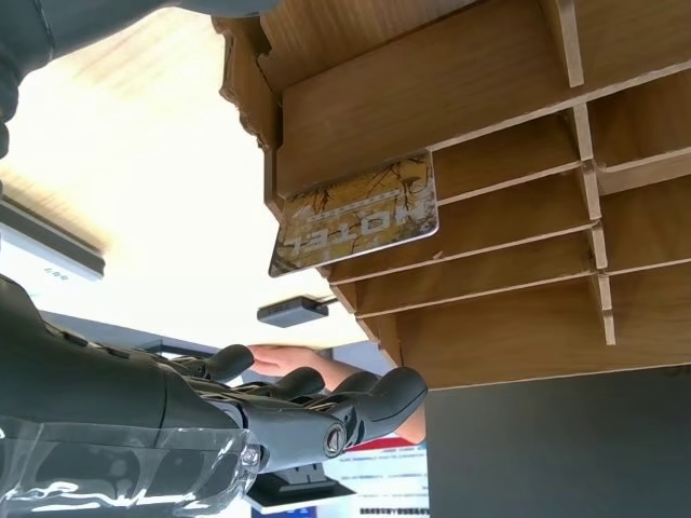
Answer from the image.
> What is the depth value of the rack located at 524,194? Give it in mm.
Approximately 182 mm.
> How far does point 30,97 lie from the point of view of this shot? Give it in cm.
Approximately 21.8 cm.
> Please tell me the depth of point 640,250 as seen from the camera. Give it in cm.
Approximately 18.1 cm.
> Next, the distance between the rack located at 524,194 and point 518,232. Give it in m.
Approximately 0.016 m.
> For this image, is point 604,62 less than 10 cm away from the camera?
Nope.
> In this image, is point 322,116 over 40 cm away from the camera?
Nope.
